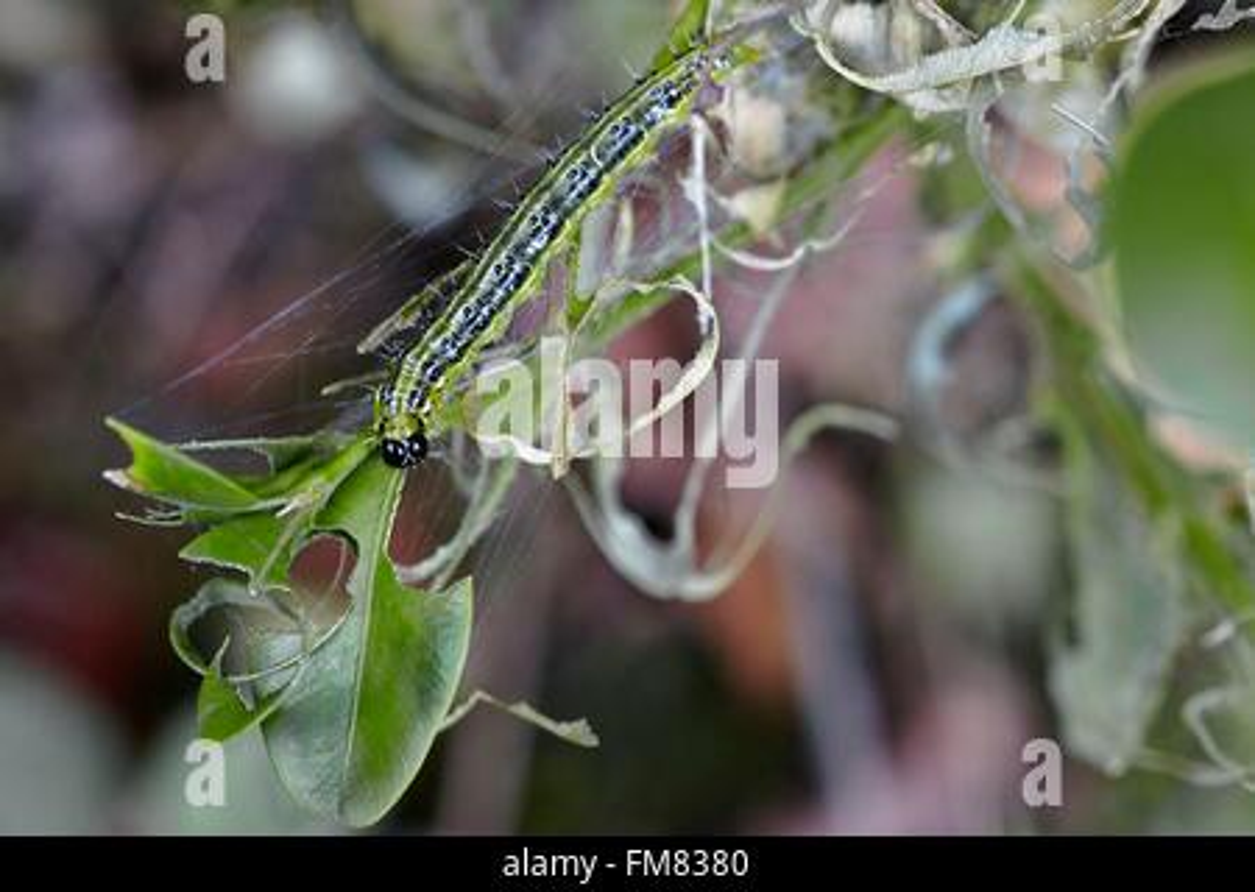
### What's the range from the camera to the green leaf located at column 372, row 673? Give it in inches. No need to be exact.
Approx. 7 in.

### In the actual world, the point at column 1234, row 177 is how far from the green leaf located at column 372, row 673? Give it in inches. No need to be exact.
Approx. 3 in.

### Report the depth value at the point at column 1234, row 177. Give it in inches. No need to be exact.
Approx. 9 in.

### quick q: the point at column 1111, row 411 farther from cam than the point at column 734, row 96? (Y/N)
Y.

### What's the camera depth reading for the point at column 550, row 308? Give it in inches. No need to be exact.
Approx. 7 in.

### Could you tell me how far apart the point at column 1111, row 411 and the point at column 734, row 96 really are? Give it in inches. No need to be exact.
Approx. 2 in.

